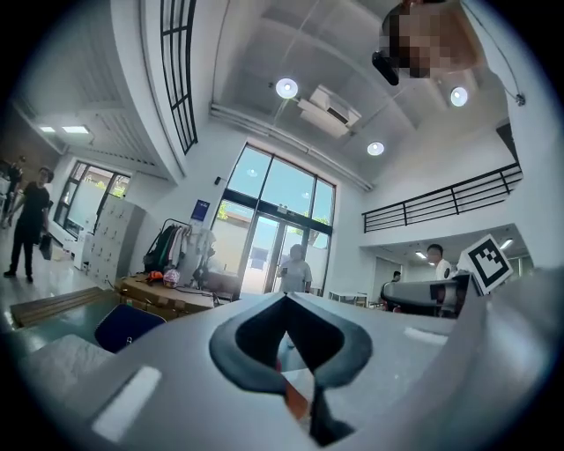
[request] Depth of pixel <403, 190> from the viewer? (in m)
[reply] 3.217 m
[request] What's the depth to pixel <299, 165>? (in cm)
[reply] 405.5 cm
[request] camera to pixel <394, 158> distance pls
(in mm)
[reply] 3607 mm
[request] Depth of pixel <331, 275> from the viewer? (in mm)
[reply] 3570 mm
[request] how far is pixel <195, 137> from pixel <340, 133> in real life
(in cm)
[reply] 382.8 cm
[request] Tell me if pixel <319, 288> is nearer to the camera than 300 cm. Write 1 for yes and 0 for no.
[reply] 0
